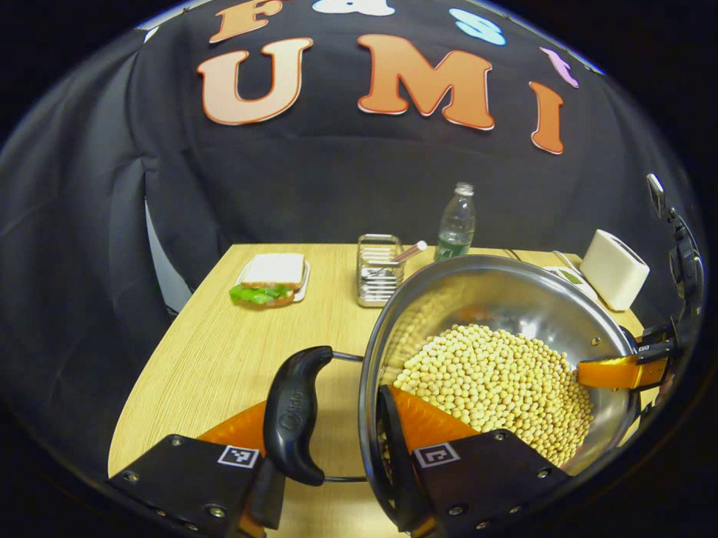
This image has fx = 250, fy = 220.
camera-to-point at (502, 332) distance: 20.2 cm
camera-to-point at (472, 279) distance: 18.5 cm
camera-to-pot at (494, 301) distance: 20.3 cm
camera-to-point at (469, 109) distance: 39.5 cm
camera-to-point at (505, 155) distance: 45.5 cm
camera-to-point at (374, 159) distance: 50.1 cm
the point at (233, 115) z distance from camera: 42.2 cm
